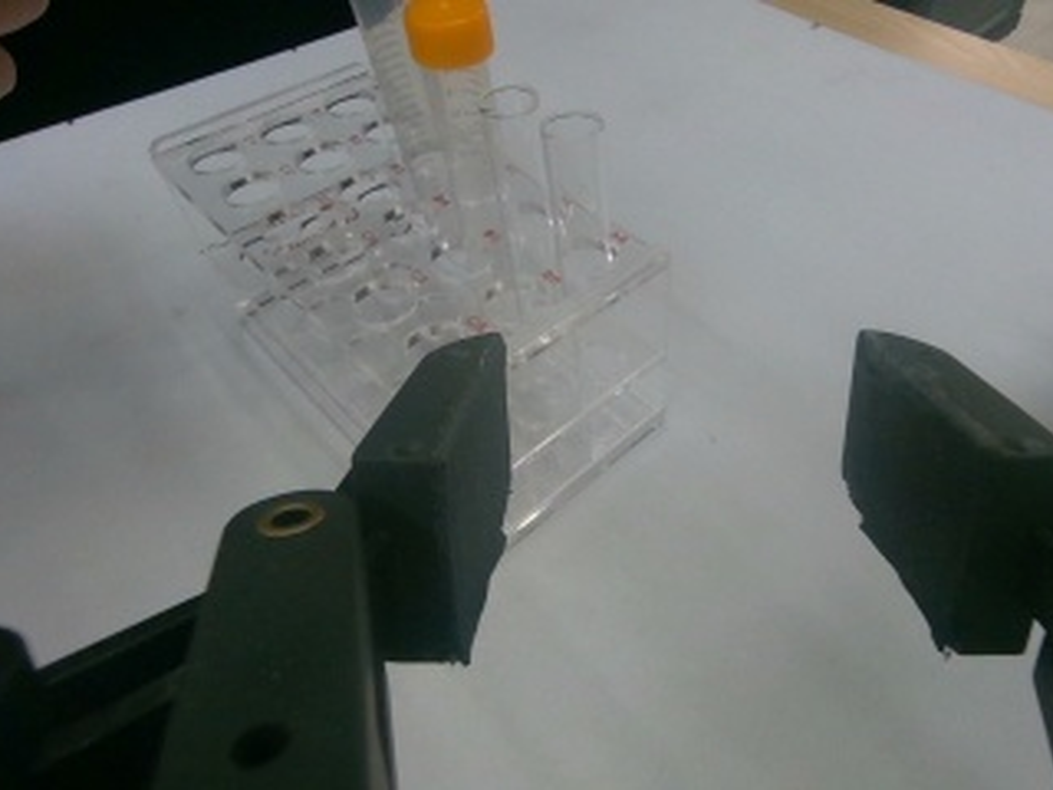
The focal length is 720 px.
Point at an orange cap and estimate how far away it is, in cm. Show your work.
Pixel: (445, 34)
Edges: (409, 34), (491, 34)
Apparent size = 491 - 409 = 82 px
Real size: about 2.0 cm
Distance = focal length * real size / apparent size = 720 * 2.0 / 82 = 17.6 cm
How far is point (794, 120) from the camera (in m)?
0.368
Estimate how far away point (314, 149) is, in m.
0.231
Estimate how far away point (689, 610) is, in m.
0.201
